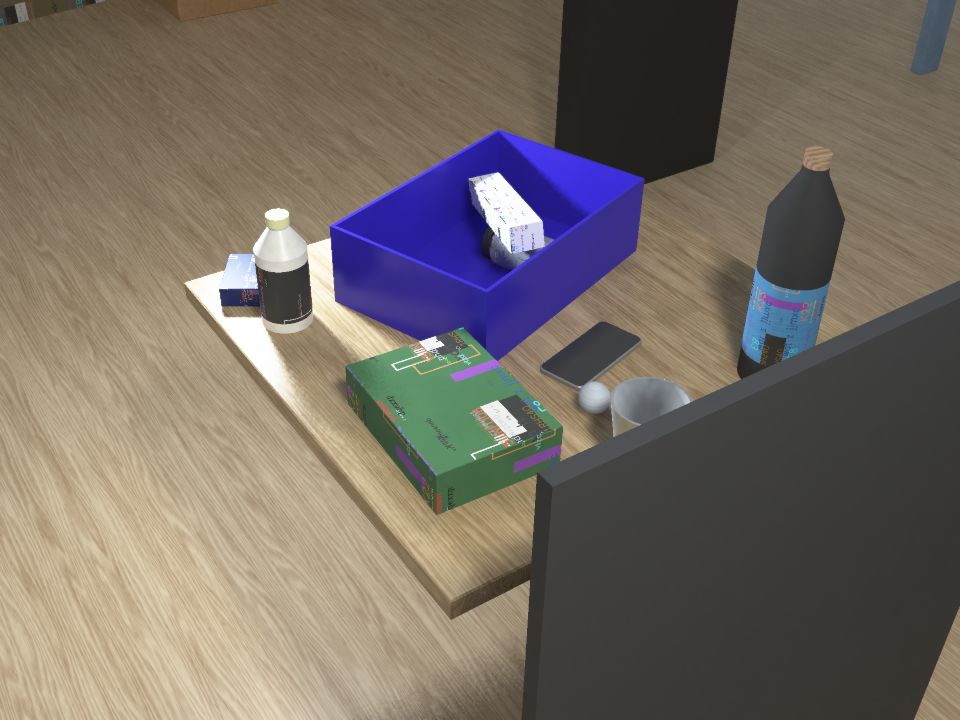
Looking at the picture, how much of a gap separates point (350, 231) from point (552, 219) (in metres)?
0.370

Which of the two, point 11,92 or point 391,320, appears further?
point 11,92

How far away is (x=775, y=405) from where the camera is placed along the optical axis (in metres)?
0.973

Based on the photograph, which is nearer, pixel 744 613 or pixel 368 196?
pixel 744 613

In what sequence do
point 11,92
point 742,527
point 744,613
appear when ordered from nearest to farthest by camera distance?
point 742,527, point 744,613, point 11,92

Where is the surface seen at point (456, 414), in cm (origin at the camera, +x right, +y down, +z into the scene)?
(-2.7, 6.2, 126.9)

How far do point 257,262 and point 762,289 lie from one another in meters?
0.634

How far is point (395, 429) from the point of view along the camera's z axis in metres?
1.254

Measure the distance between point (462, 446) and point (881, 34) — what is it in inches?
151.13

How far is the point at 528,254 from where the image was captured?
156.7 centimetres

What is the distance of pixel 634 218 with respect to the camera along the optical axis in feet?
5.355

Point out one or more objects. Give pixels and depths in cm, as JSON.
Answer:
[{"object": "ball", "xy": [594, 397], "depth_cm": 134.2}]

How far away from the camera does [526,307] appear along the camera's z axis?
1461 mm

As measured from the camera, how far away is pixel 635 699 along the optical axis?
111.3 cm

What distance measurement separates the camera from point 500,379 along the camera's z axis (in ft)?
4.340

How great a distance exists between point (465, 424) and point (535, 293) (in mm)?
279

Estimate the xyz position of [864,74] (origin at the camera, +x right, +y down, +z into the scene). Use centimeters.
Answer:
(140.5, -104.3, 409.7)

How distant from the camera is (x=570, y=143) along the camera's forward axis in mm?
3160
